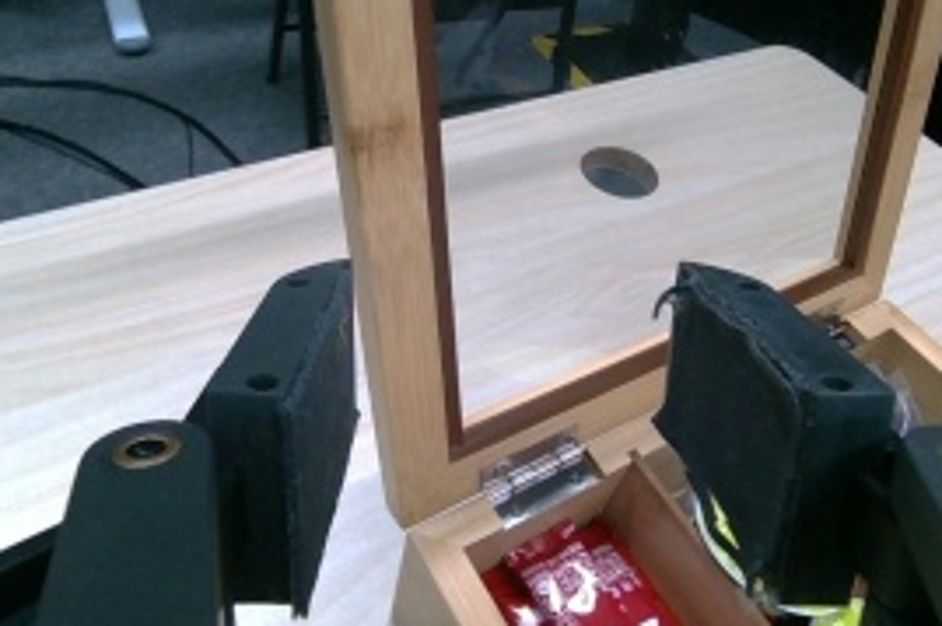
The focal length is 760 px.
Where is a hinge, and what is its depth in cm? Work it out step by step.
Location: (548, 470)
Opposite edges: (525, 452), (550, 502)
Apparent span = √((550 − 525)² + (502 − 452)²) = 56 px
Physical span ≈ 1.7 cm
Depth = focal length × physical span ÷ apparent span = 760 × 1.7 ÷ 56 = 23.1 cm
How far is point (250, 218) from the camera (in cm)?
40.8
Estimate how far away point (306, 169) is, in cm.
44.2
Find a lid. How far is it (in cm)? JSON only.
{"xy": [530, 208], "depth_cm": 21.5}
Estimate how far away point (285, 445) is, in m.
0.073
